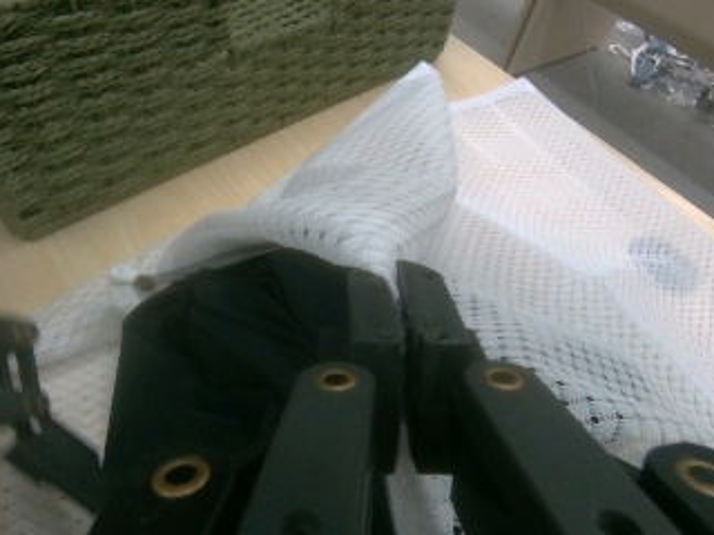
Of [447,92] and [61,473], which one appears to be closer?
[61,473]

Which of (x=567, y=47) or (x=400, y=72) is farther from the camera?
(x=567, y=47)

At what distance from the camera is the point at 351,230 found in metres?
0.131

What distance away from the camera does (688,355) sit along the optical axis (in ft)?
0.921

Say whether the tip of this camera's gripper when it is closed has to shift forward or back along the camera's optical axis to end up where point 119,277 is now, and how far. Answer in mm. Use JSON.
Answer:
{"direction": "forward", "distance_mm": 114}

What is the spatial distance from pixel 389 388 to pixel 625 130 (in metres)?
1.841

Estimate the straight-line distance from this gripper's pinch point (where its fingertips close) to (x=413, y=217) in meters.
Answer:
0.058

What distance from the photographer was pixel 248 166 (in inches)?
12.77

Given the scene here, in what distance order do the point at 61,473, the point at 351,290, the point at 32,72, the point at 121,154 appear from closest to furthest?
the point at 351,290 → the point at 61,473 → the point at 32,72 → the point at 121,154

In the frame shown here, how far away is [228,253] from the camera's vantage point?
0.178 meters

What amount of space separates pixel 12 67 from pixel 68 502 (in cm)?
18.4

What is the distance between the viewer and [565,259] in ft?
1.018

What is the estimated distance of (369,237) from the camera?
0.129 metres

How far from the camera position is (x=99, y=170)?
263 mm

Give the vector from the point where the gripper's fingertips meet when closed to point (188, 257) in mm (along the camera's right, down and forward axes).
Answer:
(-73, -11, 80)

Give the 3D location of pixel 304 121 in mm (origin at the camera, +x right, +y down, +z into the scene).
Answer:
(-39, -108, 358)

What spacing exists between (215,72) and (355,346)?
0.814 ft

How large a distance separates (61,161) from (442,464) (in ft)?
0.822

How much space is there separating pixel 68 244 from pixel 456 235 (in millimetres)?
227

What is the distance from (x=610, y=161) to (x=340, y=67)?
0.722 feet

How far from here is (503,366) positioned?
73mm

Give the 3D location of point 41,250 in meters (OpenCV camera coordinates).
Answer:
(-0.175, -0.009, 0.263)

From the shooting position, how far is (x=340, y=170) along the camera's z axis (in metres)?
0.183

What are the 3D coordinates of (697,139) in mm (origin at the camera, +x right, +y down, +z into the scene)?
(1150, -434, 1656)

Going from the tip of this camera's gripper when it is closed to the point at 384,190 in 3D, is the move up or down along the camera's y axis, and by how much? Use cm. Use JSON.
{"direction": "up", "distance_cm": 3.4}

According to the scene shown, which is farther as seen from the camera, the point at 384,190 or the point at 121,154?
the point at 121,154

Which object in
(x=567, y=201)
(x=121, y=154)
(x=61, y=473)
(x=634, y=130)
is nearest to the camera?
(x=61, y=473)
